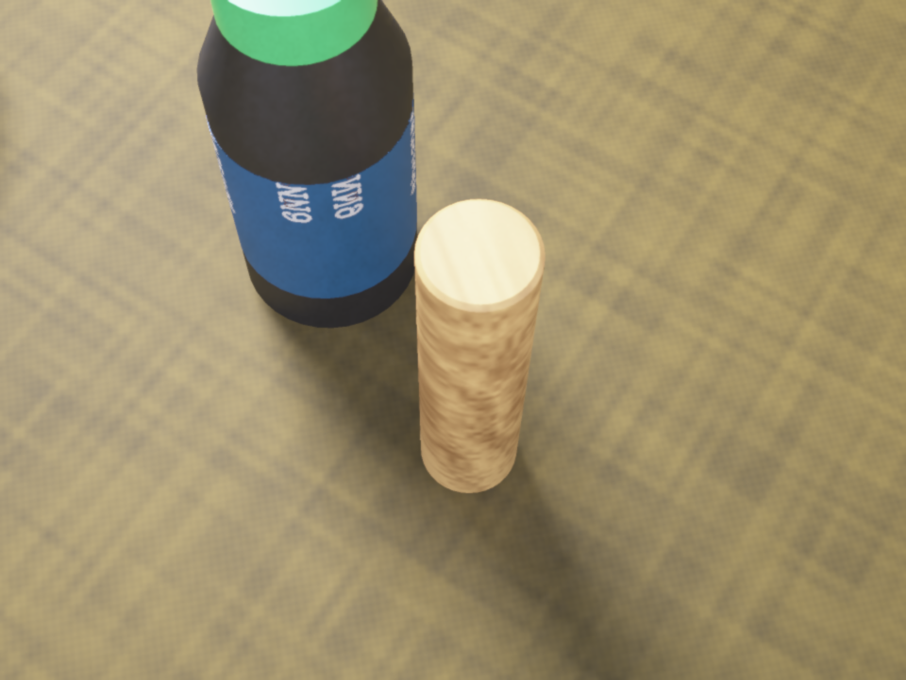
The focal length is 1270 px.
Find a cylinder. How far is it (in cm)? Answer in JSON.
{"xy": [475, 338], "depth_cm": 21.6}
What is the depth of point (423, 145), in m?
0.327
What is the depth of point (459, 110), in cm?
33.3
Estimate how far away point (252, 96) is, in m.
0.233
